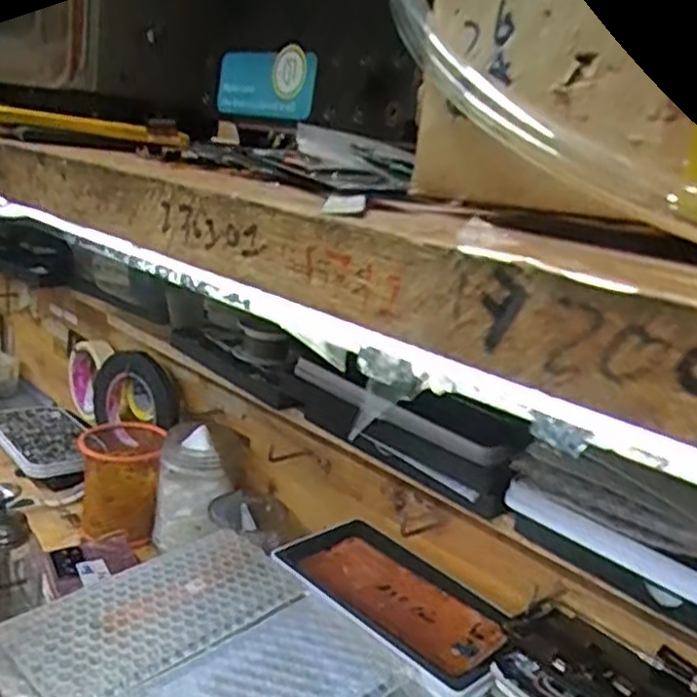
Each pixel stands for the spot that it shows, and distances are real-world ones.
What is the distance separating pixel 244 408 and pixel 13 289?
0.46 metres

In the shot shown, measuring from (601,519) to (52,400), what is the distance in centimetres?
78.0

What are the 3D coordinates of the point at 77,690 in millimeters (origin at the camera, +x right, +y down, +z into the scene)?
(-141, 178, 380)

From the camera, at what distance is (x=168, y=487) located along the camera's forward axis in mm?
677

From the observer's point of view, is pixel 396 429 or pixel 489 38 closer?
pixel 489 38

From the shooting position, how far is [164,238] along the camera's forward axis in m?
0.17

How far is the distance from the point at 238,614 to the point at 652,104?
15.89 inches

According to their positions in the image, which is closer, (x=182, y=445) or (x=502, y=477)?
(x=502, y=477)

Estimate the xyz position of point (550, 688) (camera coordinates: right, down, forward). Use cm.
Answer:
(11.4, 19.3, 41.4)

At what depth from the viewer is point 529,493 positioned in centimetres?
41.1

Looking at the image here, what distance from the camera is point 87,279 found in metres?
0.77

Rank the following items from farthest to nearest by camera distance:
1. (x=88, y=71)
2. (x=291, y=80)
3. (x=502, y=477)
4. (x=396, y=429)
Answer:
(x=396, y=429), (x=502, y=477), (x=88, y=71), (x=291, y=80)

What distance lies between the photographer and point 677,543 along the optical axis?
0.36 meters

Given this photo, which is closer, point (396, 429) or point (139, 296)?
point (396, 429)

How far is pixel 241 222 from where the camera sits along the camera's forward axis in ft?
0.48

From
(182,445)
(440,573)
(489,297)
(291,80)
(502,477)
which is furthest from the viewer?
(182,445)

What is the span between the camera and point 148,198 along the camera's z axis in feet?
0.56

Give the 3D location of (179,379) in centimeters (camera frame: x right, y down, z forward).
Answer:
(-17.9, 3.2, 77.3)

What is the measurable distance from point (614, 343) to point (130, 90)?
0.32 meters

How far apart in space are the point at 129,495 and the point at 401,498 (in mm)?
282

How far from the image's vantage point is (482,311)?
0.11m

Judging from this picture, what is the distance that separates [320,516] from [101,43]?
458mm

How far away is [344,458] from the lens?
625 mm
